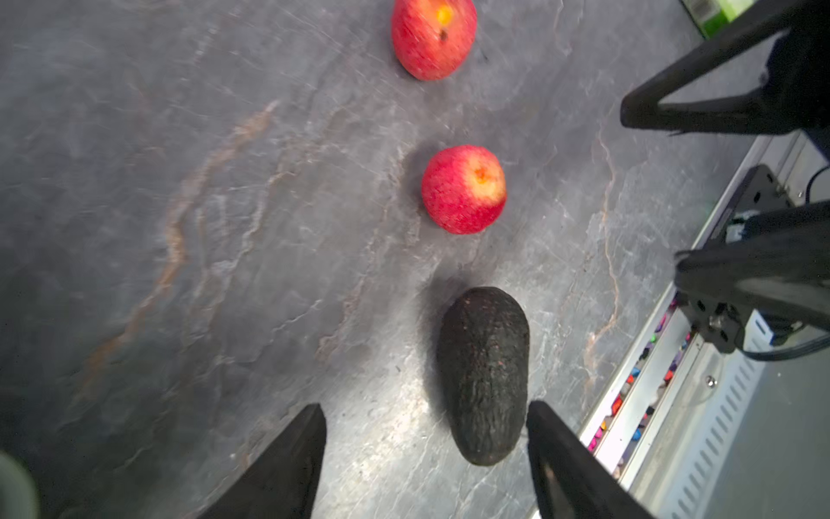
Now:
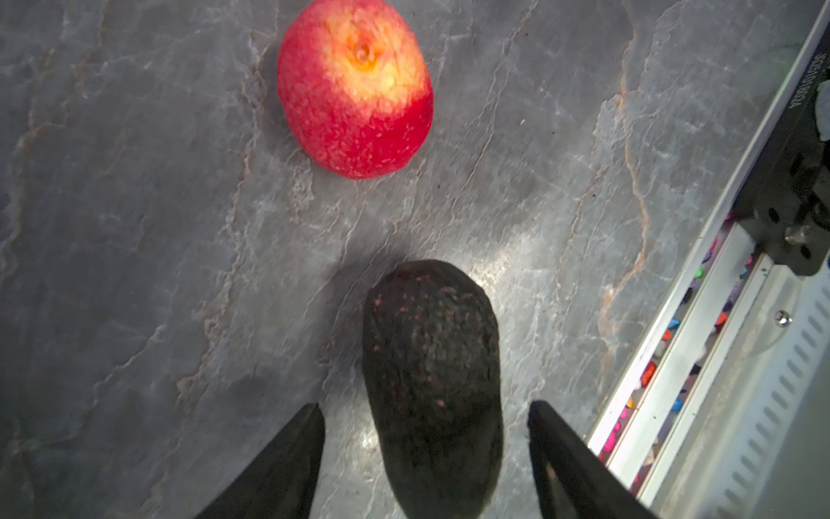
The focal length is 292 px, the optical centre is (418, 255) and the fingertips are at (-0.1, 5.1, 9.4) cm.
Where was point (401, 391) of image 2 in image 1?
[475, 357]
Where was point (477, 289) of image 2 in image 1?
[520, 307]
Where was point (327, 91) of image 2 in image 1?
[463, 190]
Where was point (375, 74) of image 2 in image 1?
[485, 186]
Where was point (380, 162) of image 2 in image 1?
[473, 227]
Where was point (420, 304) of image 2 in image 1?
[493, 306]
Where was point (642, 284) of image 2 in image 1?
[614, 336]
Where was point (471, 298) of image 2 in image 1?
[518, 309]
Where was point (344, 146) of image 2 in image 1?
[460, 216]
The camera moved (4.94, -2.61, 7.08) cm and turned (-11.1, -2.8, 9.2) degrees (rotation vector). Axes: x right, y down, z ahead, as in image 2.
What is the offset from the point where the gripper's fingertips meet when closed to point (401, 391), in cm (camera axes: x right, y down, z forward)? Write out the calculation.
In image 1: (475, 357)
Lens distortion: small
Corrected for the turn = (475, 357) rotated by (11.1, 2.8, -9.2) degrees = (498, 287)
Disparity in y = 287 − 391 = -104 px
Pixels from centre = 287 − 255 = 32 px
Depth = (focal length × move down − pixels from centre × move ahead) ÷ disparity = (292 × (-2.61) − 32 × 7.08) ÷ (-104) = (-762.12 − 226.56) ÷ (-104) = -988.68 ÷ (-104) = 9.5 cm
Right of the camera ≈ -0.5 cm
Down from the camera ≈ 4.1 cm
Offset = (right, down, depth) − fingertips = (-0.5, 4.1, 9.5) − (-0.1, 5.1, 9.4) = (-0.4, -1.0, 0.1) cm
Would closing now pinch that exact spot? maybe
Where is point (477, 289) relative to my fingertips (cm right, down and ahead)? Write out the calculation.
In image 1: (520, 307)
Lens distortion: small
Corrected for the turn = (520, 307) rotated by (11.1, 2.8, -9.2) degrees = (538, 232)
Disparity in x = 538 − 477 = 61 px
Pixels from centre = 538 − 418 = 120 px
Depth = (focal length × move right − pixels from centre × move ahead) ÷ disparity = (292 × 4.94 − 120 × 7.08) ÷ 61 = (1442.48 − 849.6) ÷ 61 = 592.88 ÷ 61 = 9.7 cm
Right of the camera = (x − centre x) × depth ÷ focal length = (477 − 418) × 9.7 ÷ 292 = 2.0 cm
Down from the camera = (y − centre y) × depth ÷ focal length = (289 − 255) × 9.7 ÷ 292 = 1.1 cm
Offset = (right, down, depth) − fingertips = (2.0, 1.1, 9.7) − (-0.1, 5.1, 9.4) = (2.1, -4.0, 0.3) cm
Would closing now pinch that exact spot? no
